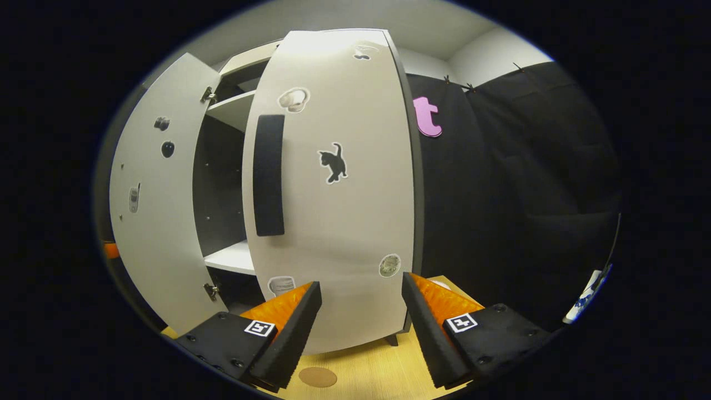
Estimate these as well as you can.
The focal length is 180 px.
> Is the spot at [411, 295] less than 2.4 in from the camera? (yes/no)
no
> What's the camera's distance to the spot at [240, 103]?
The depth is 13.1 in.
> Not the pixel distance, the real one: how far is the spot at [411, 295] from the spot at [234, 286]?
Roughly 24.8 in.
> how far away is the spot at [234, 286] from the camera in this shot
Somewhere near 17.6 in.
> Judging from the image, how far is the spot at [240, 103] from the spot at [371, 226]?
Close to 19.6 in.
